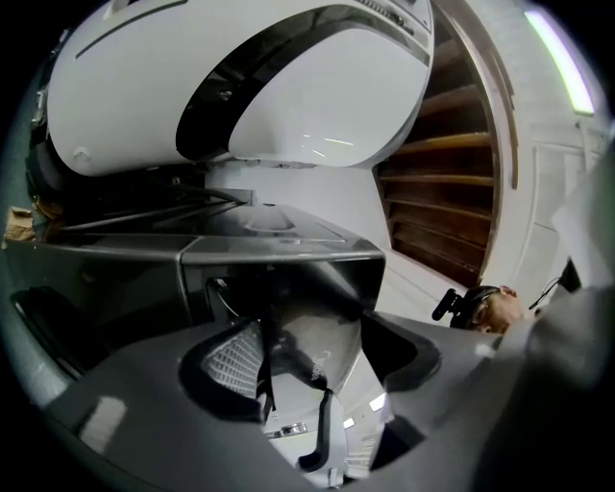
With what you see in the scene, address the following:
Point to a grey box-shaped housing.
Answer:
(279, 251)

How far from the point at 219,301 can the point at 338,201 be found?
159.9 cm

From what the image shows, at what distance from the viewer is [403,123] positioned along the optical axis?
0.672 ft

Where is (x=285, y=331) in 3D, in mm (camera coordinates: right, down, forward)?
(-16, 57, 86)

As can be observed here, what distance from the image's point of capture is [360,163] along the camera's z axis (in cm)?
31.5

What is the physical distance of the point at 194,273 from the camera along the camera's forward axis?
0.211ft

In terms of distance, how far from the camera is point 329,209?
5.120 feet

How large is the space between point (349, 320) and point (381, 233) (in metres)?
2.005

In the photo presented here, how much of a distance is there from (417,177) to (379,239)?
3.357ft

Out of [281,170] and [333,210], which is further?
[333,210]

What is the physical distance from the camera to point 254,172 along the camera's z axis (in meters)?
1.250

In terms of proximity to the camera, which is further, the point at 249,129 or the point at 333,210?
the point at 333,210

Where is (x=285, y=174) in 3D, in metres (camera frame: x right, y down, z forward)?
(-0.230, -0.685, 1.316)

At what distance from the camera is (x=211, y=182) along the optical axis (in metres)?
1.188

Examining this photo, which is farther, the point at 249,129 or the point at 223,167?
the point at 223,167

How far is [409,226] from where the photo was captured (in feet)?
5.150

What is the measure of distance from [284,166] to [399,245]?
1.823 metres

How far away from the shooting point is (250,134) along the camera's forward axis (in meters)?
0.193
